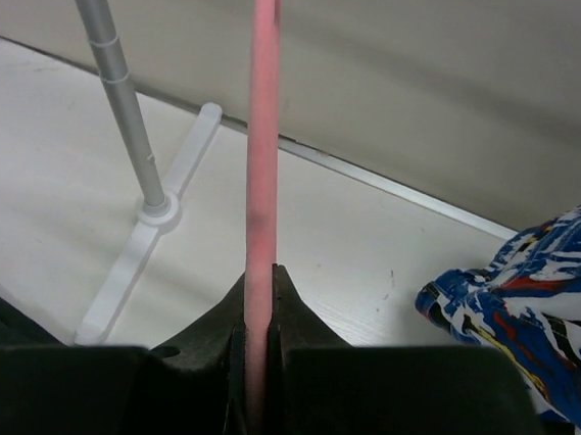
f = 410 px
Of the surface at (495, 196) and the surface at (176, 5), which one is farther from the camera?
the surface at (495, 196)
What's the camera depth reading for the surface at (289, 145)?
61.5 cm
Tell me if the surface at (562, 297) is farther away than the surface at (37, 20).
nope
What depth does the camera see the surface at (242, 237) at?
53.7 cm
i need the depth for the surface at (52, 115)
60.0 cm
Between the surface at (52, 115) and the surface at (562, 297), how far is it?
66.9 cm
